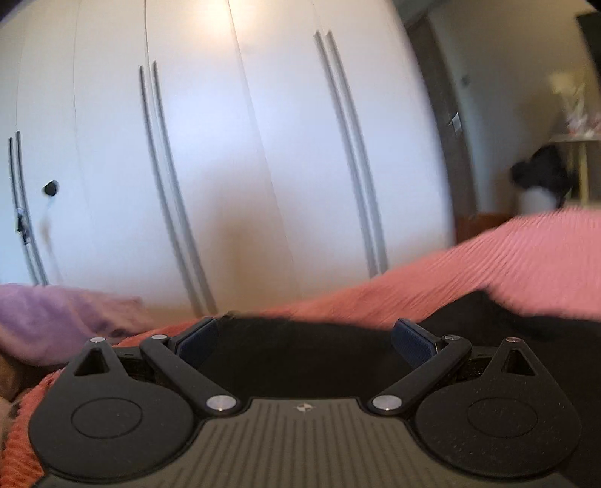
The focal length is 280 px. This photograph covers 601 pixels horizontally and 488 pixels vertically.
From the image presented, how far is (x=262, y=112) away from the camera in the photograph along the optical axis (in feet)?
3.54

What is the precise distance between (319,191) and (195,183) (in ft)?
1.68

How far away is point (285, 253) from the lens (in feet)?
3.92

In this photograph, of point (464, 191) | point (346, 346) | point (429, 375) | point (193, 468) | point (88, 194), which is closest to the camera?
point (193, 468)

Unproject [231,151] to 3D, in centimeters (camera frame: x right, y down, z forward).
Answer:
(-27.8, -37.2, 108.0)

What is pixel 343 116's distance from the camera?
3.773ft

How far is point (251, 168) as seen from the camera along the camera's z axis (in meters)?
1.11

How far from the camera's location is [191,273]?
1.12m

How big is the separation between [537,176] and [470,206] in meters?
1.06

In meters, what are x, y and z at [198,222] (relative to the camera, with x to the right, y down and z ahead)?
(-0.415, -0.090, 1.097)

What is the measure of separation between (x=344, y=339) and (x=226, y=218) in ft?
3.07

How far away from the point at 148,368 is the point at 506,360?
0.12 m

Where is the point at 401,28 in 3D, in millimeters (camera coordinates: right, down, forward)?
(549, -1195, 1153)

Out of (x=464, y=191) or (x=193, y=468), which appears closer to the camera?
(x=193, y=468)

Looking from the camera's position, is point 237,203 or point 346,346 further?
point 237,203

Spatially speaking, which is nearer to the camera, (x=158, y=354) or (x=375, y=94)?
(x=158, y=354)

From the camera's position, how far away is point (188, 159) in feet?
3.43

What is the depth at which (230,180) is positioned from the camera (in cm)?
109.9

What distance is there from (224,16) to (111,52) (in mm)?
566

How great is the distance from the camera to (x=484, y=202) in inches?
85.02

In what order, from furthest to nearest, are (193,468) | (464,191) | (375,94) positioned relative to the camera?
1. (464,191)
2. (375,94)
3. (193,468)

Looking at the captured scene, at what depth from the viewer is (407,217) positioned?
4.207 ft

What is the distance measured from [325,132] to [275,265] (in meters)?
0.60
